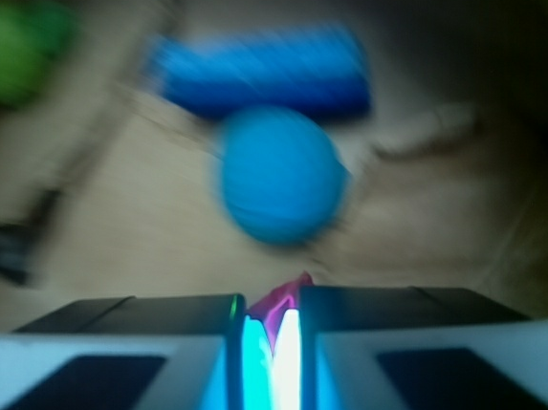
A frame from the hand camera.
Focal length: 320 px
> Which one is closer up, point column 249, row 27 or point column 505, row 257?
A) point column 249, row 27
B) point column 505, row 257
B
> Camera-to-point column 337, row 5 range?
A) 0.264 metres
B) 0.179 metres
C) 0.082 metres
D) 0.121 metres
D
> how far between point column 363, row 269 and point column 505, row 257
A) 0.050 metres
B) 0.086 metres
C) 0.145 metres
A
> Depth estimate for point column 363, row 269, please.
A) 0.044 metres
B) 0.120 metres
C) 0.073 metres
B
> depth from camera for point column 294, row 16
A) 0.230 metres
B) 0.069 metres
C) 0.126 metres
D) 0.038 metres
C
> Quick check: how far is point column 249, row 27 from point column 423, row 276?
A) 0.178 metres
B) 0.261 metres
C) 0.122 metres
C
